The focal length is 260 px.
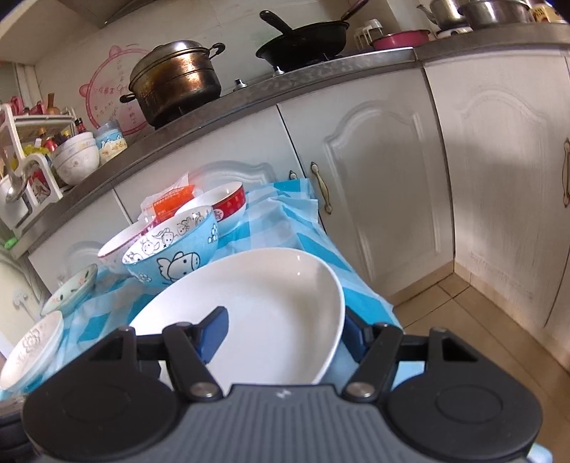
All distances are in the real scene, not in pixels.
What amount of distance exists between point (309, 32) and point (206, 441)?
78.5 cm

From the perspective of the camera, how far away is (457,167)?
0.57 metres

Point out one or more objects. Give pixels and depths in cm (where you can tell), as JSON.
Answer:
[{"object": "red-rimmed bowl", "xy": [223, 205], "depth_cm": 33.6}, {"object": "white embossed plate", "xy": [32, 351]}]

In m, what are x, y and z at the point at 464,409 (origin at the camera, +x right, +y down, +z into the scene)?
(0.041, 0.036, 0.041)

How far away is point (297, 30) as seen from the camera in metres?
0.51

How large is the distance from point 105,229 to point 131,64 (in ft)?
2.45

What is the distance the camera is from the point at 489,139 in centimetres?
41.3

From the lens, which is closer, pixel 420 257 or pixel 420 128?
pixel 420 128

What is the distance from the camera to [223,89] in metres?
0.88

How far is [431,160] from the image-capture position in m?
0.60

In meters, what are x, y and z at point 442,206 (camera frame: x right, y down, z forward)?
(0.467, -0.127, 0.671)

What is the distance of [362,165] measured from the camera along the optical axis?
57.9 centimetres

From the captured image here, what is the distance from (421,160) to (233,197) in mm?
520

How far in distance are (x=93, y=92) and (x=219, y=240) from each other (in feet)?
3.36

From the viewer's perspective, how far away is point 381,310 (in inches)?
7.61

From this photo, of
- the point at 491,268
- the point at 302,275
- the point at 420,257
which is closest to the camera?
the point at 302,275

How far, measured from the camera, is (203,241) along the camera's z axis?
0.25 m

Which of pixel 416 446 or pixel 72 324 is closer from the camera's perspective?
pixel 416 446
